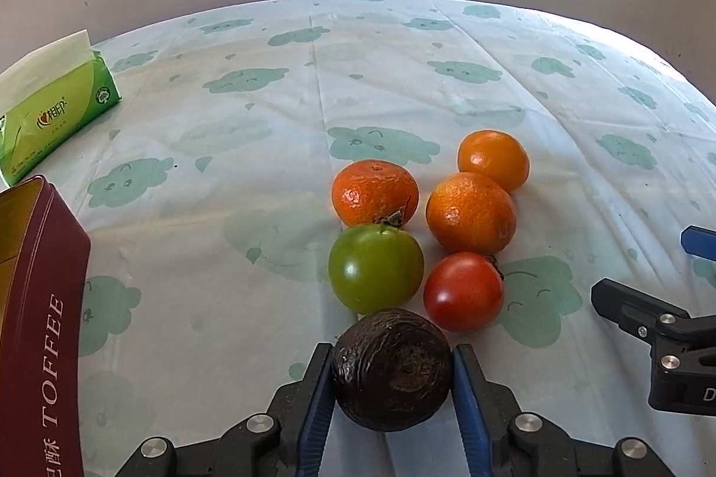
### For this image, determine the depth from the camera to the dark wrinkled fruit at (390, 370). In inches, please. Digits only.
4.1

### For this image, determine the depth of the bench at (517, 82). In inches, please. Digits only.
11.4

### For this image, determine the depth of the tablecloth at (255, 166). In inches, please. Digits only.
7.7

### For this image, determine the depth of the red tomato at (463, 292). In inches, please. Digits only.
5.2

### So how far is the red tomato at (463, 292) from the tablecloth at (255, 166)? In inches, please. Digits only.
5.5

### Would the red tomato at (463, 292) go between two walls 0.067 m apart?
Yes.

